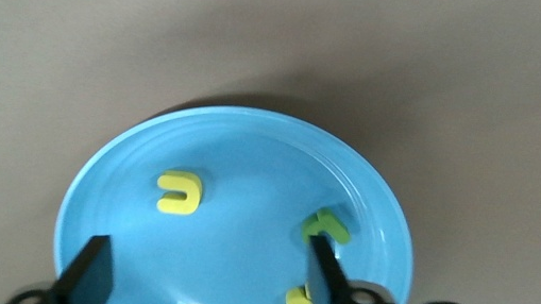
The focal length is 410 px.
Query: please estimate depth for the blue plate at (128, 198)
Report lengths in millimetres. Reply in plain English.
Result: The depth is 237mm.
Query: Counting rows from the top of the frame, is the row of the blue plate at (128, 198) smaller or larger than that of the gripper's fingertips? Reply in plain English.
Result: The row number is smaller for the blue plate at (128, 198).
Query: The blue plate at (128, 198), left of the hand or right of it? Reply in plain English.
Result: The blue plate at (128, 198)? left.
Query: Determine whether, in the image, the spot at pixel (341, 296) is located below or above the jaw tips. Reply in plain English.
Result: In the image, the spot at pixel (341, 296) is below the jaw tips.
